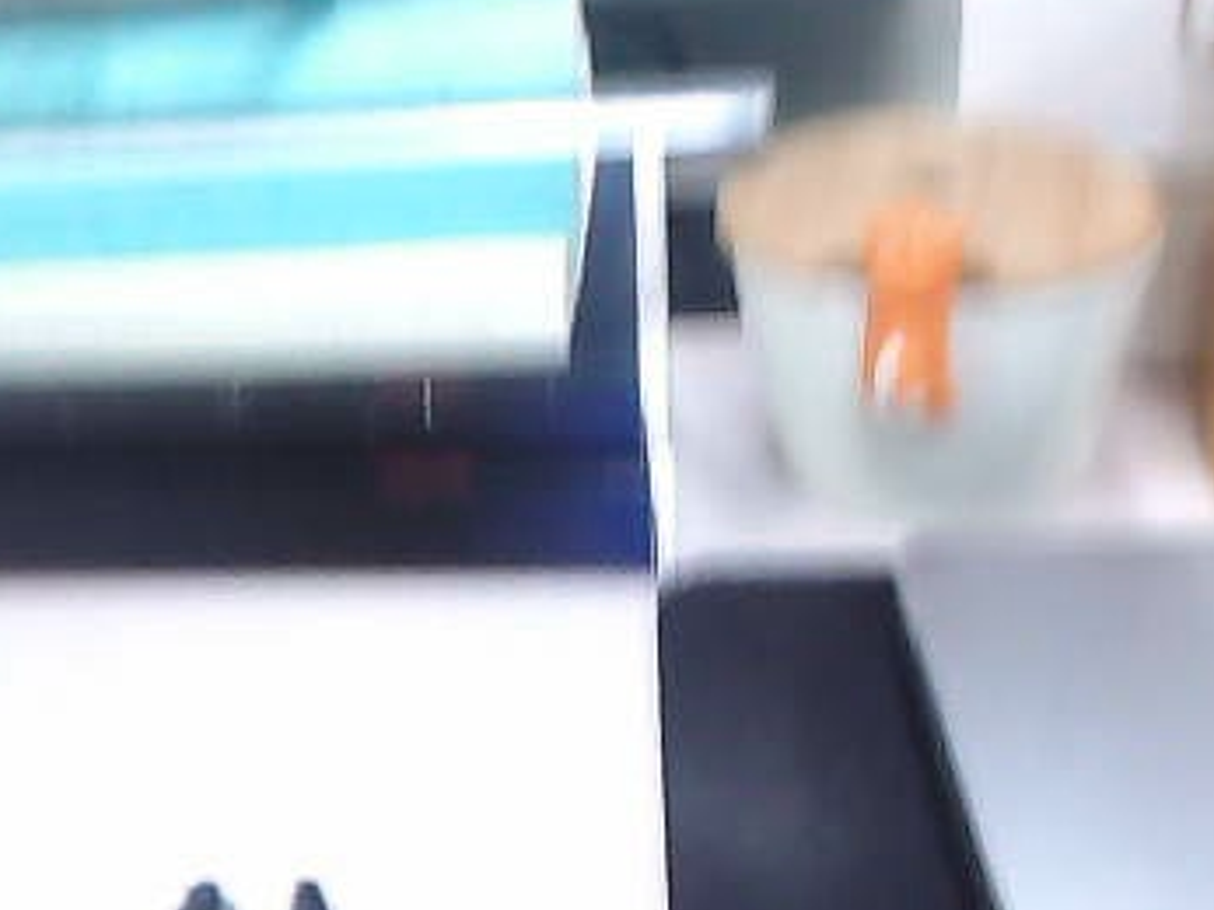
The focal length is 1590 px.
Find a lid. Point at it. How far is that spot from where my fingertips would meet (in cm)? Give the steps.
Where the fingertips would meet: pixel (273, 908), depth ≈ 9.6 cm
Lid: pixel (1051, 204), depth ≈ 38.5 cm
Ahead = object depth - fingertip depth = 38.5 - 9.6 = 28.9 cm
Right of the fingertips ≈ 16.1 cm
Down from the fingertips ≈ -5.7 cm
Distance = √(ahead² + right² + down²) = √(28.9² + 16.1² + (-5.7)²) = 33.6 cm
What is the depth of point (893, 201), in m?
0.393
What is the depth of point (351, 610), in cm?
39.5
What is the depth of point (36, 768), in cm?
35.6
